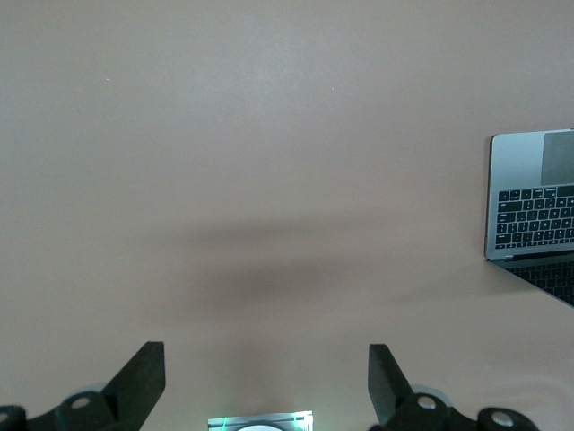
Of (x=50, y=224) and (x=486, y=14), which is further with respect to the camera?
(x=50, y=224)

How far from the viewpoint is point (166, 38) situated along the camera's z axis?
19.35 inches

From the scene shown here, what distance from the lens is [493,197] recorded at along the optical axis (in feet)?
1.862

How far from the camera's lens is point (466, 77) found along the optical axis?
526 millimetres

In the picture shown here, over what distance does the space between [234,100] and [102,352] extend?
0.478 meters

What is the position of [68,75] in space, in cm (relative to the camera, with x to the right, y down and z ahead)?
(-31.8, -20.6, 49.5)

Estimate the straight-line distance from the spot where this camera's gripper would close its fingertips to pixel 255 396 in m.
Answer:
0.534

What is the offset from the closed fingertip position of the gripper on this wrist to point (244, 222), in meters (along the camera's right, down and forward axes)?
(-0.062, -0.058, 0.392)

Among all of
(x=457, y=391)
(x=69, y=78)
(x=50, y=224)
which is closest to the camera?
(x=69, y=78)

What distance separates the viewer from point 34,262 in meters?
0.552

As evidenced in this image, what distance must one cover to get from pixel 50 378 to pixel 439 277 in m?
0.698

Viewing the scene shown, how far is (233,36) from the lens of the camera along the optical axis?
1.626 feet

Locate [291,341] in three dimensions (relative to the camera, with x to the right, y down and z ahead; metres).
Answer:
(0.002, 0.214, 0.608)

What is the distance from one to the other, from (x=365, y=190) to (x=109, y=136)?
400mm

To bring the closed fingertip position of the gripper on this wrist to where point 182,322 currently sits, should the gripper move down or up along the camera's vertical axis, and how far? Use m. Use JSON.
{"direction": "down", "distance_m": 0.113}

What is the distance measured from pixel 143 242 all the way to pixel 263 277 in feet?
0.655

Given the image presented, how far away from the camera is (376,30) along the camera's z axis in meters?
0.504

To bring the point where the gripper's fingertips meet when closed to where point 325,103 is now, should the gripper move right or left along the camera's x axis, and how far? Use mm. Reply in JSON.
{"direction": "right", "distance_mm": 64}

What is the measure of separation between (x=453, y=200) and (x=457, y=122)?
0.407 ft

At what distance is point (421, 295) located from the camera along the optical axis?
1.979 ft

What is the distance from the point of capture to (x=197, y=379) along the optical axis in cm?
61.5

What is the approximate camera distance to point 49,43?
0.485m

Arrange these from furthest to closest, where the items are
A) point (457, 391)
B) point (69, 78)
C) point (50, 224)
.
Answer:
point (457, 391) > point (50, 224) > point (69, 78)

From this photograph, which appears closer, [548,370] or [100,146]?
[100,146]

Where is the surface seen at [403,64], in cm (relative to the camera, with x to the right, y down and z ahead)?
(17.0, -23.2, 51.7)

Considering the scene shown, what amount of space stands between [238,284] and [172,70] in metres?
0.343

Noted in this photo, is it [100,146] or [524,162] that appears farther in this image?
[524,162]
